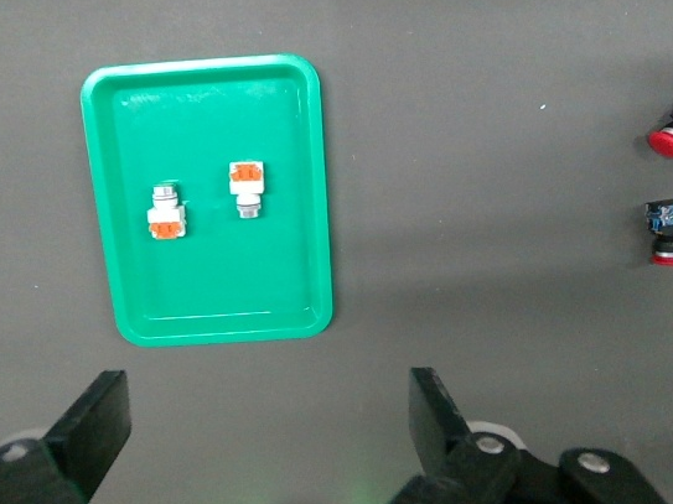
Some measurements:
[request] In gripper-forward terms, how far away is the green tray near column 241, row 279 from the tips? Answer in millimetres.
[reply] Something like 431 mm.
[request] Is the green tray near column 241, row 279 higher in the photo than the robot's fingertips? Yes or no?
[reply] Yes.
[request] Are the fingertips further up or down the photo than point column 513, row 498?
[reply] The fingertips are further up in the photo.
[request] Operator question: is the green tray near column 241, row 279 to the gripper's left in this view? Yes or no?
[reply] yes
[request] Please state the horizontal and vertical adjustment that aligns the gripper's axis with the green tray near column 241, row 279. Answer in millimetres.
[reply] Move the gripper 65 mm left and 50 mm down.
